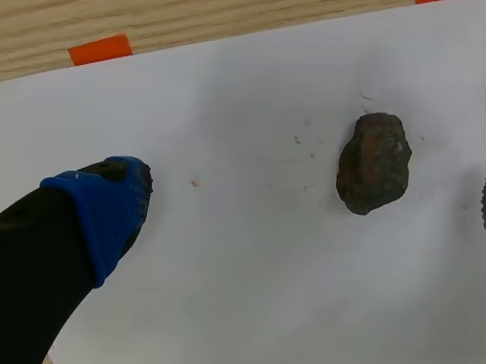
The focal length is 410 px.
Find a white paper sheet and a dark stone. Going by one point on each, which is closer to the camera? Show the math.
White paper sheet: pixel (258, 300), depth ≈ 16.1 cm
Dark stone: pixel (373, 178), depth ≈ 11.4 cm
Compare the depths: 11.4 < 16.1
Answer: dark stone
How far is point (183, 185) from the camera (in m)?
0.144
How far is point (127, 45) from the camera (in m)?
0.126
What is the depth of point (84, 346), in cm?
18.3
